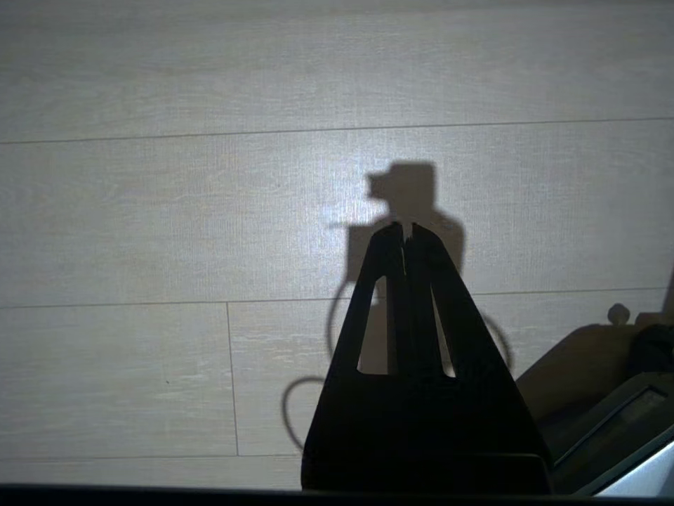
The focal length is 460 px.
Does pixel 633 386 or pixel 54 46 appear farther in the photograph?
pixel 54 46

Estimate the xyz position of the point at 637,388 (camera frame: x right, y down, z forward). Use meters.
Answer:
(0.240, 0.108, 0.346)

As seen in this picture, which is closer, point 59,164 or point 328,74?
point 328,74

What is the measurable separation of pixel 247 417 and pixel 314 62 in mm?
425

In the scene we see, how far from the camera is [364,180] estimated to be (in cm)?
52.4

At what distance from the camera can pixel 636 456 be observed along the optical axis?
29.6 cm

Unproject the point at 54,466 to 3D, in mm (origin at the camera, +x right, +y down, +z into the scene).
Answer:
(-357, 270, 590)

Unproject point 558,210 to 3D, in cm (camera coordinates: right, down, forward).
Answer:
(25.5, -4.9, 51.0)

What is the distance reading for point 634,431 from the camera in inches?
12.32

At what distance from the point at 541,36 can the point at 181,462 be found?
65.8 centimetres

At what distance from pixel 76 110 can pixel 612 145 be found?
2.019 feet

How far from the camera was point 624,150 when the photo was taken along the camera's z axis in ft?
1.631

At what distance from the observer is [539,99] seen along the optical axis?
19.65 inches

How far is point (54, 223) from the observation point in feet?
1.830

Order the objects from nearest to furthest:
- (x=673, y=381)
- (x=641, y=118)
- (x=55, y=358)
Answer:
(x=673, y=381) → (x=641, y=118) → (x=55, y=358)

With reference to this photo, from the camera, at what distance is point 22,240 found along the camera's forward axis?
0.564 meters

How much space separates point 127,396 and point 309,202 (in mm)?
328

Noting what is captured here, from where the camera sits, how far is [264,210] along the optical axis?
53.5 centimetres

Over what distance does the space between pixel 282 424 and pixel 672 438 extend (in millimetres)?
405

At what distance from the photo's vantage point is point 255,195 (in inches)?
21.02

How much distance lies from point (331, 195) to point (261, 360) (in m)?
0.215

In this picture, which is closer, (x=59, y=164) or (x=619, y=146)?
(x=619, y=146)

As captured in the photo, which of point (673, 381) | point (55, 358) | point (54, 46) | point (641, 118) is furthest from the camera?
point (55, 358)
